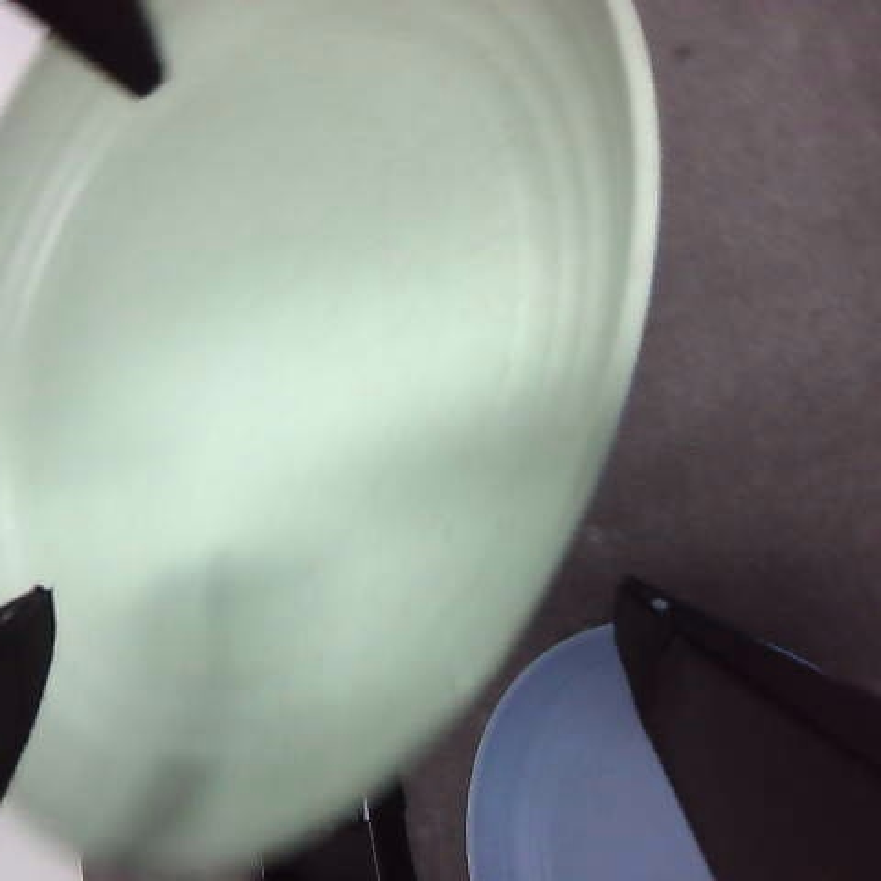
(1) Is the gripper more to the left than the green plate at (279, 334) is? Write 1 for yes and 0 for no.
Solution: 0
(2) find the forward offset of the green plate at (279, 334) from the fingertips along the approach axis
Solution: The green plate at (279, 334) is 3.9 inches ahead.
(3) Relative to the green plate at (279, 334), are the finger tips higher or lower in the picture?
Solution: The finger tips are lower in the picture.
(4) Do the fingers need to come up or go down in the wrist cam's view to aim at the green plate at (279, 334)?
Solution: Up, in the image.
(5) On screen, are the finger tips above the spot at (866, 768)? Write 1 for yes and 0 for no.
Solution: 1.
